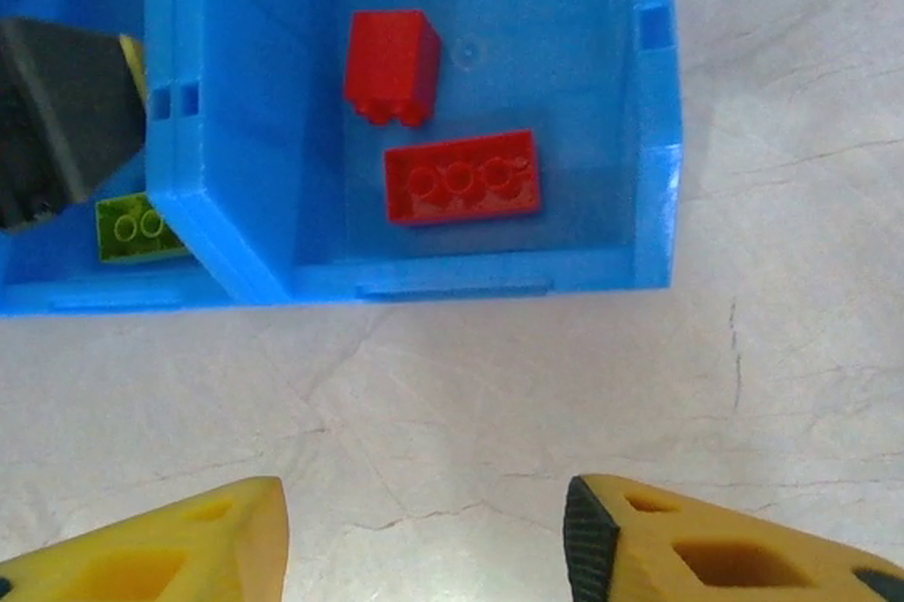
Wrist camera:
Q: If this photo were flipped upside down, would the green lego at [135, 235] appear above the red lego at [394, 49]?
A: Yes
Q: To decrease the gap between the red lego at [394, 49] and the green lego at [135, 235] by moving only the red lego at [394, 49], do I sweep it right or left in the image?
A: Left
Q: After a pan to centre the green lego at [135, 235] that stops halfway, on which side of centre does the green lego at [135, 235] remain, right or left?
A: Left
